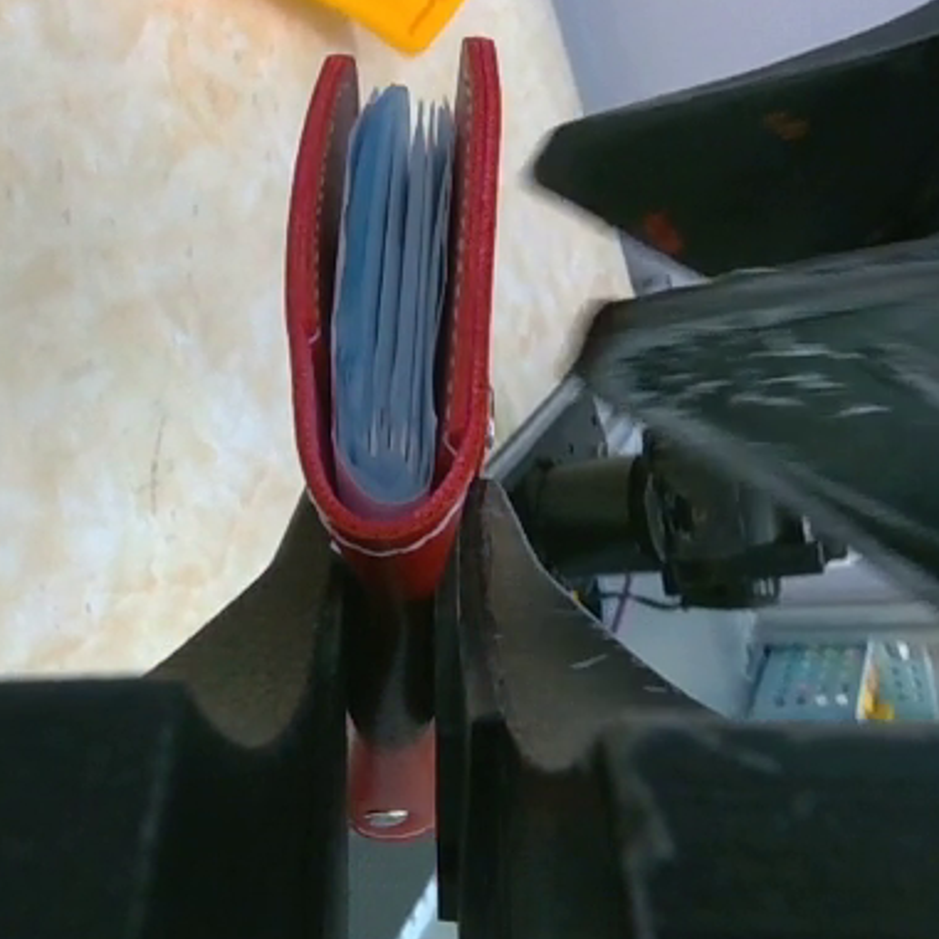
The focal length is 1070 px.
the credit cards located at (x=386, y=302)_width: 1.1 centimetres
lens-to-card holder located at (x=473, y=265) distance: 11.1 centimetres
the credit cards located at (x=386, y=302) observed depth: 11.0 centimetres
